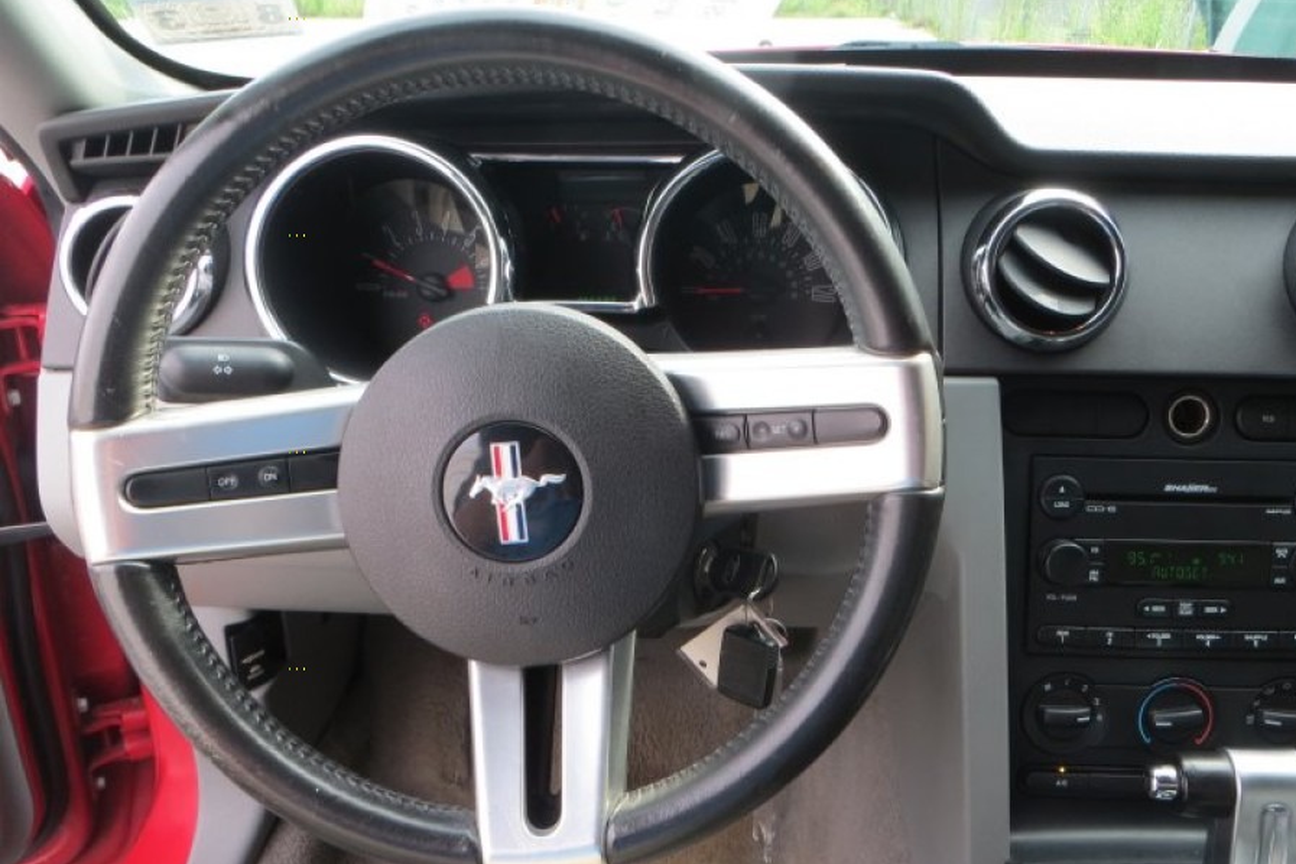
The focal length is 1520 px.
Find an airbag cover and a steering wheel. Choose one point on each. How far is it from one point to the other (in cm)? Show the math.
Airbag cover: pixel (519, 484), depth ≈ 67.0 cm
Steering wheel: pixel (538, 415), depth ≈ 67.1 cm
Offset in the image plane ≈ 3.2 cm
Depth offset = 67.1 − 67.0 = 0.1 cm
Distance = √(offset in the image plane² + depth offset²) = √(3.2² + 0.1²) = 3.2 cm
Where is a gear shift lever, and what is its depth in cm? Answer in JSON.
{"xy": [1256, 824], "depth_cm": 83.0}
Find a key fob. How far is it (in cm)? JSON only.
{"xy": [749, 666], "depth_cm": 81.3}
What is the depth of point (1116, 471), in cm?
91.5
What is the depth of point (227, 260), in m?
0.91
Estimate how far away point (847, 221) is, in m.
0.65
